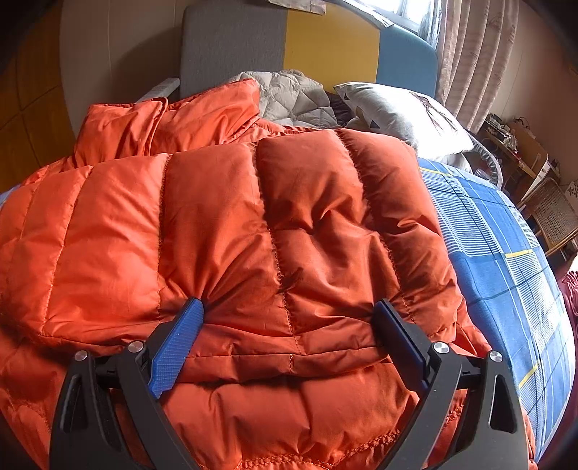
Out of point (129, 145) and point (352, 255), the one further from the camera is point (129, 145).
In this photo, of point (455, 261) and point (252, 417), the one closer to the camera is point (252, 417).
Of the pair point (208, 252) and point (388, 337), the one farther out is point (208, 252).
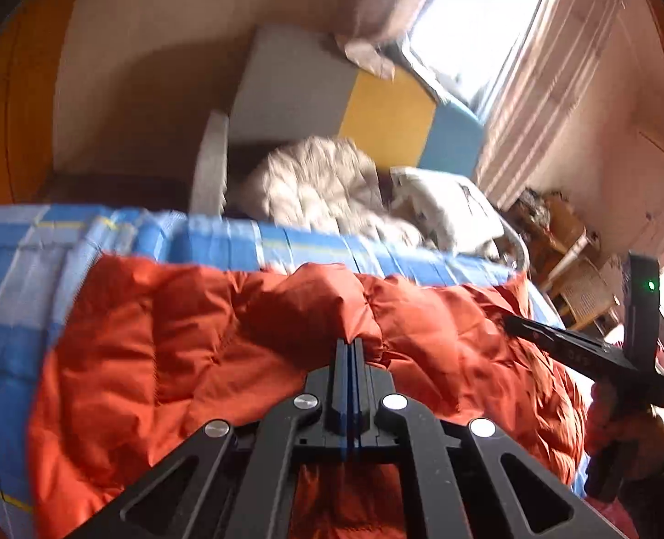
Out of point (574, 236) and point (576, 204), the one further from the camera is point (576, 204).
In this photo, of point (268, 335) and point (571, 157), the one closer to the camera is point (268, 335).
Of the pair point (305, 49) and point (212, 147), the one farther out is point (305, 49).
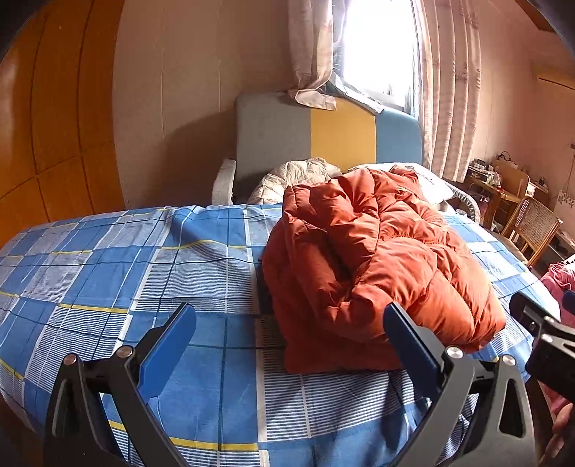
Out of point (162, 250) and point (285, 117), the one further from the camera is point (285, 117).
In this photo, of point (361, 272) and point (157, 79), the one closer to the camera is point (361, 272).
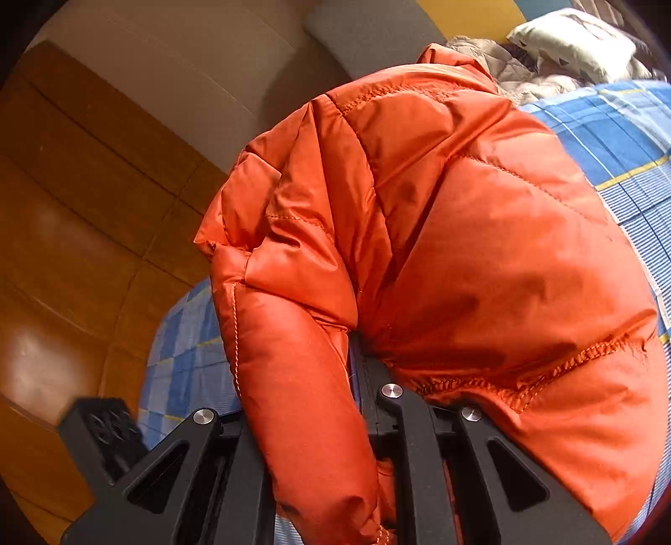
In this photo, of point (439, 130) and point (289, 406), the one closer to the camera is point (289, 406).
